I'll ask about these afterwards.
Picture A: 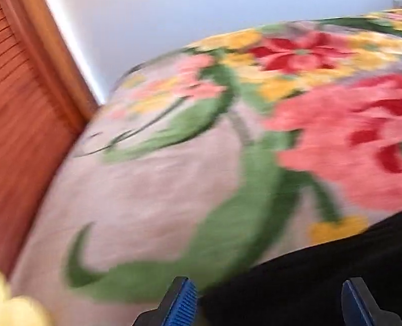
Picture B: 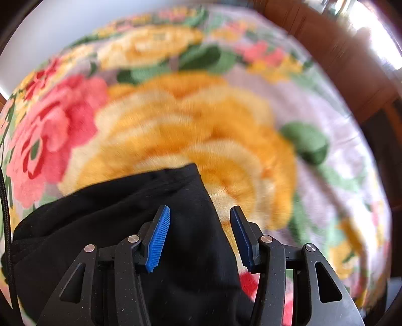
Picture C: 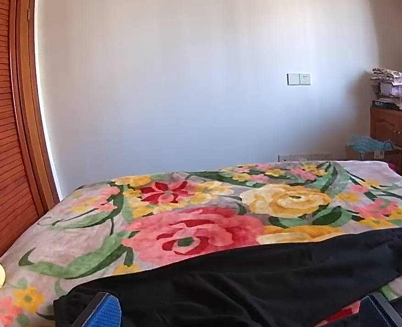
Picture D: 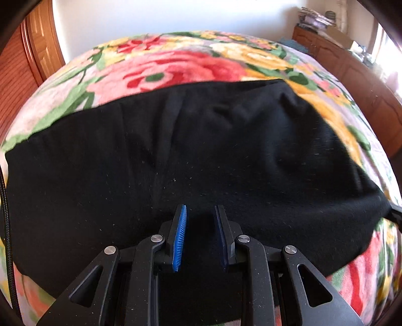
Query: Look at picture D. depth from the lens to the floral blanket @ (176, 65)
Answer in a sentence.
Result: The floral blanket @ (176, 65) is at a depth of 23.1 cm.
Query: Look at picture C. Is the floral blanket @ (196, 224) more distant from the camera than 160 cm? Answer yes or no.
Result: no
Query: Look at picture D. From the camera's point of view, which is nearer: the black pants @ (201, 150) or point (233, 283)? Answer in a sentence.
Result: Comparing the black pants @ (201, 150) and point (233, 283), the smaller distance from the camera belongs to point (233, 283).
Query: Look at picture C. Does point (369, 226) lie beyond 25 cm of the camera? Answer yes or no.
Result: yes
